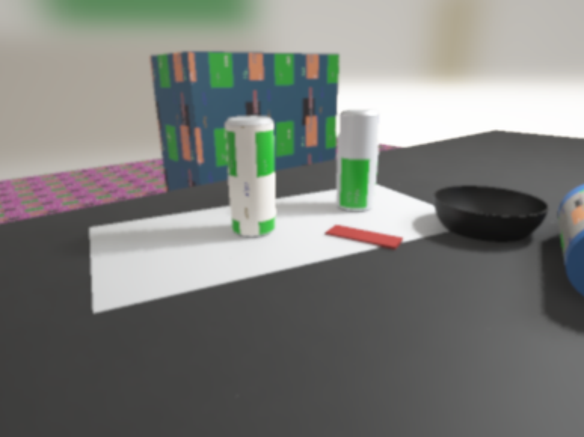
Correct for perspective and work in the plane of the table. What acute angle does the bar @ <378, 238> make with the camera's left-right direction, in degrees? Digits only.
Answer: 31
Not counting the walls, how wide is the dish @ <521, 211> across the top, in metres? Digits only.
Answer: 0.120
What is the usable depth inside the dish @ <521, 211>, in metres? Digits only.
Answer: 0.033
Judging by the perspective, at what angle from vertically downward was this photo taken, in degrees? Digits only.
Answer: 70
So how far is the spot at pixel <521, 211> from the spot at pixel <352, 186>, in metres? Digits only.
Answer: 0.211
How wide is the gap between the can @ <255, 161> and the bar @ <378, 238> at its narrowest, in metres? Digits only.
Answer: 0.060
